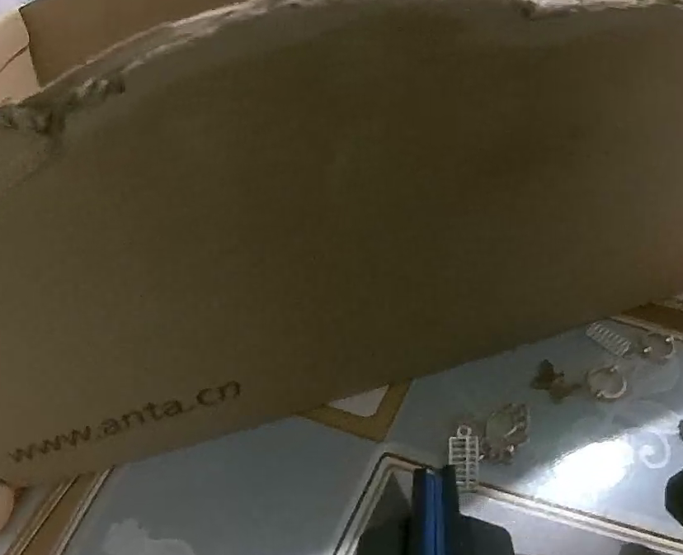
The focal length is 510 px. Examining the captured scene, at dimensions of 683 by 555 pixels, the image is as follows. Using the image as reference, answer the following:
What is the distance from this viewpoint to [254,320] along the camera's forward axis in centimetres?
11.2

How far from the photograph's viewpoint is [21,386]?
103 millimetres

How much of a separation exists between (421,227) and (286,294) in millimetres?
32

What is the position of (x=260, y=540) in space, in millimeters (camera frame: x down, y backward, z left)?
(66, -117, 23)

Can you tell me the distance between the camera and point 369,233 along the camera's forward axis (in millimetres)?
103

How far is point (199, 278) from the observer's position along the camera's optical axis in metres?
0.10

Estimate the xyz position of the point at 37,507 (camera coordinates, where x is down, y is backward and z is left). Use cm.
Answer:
(6.6, -12.8, 10.0)

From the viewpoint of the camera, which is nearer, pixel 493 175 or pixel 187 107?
pixel 187 107

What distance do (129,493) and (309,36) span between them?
127mm

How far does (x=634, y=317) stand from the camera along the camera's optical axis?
15.5 cm

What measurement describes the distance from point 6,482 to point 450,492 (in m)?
0.14

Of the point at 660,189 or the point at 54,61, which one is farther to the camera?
the point at 54,61

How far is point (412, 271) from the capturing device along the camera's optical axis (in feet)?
0.38

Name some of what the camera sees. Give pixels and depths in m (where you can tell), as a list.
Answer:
- torn cardboard box [300,179]: 0.090 m
- ladder-shaped silver earring [465,457]
- gold pendant [506,428]: 0.132 m

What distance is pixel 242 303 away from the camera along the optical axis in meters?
0.11

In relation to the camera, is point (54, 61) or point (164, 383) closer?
point (164, 383)

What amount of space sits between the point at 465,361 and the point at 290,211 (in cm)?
8.1

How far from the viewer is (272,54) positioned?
72mm
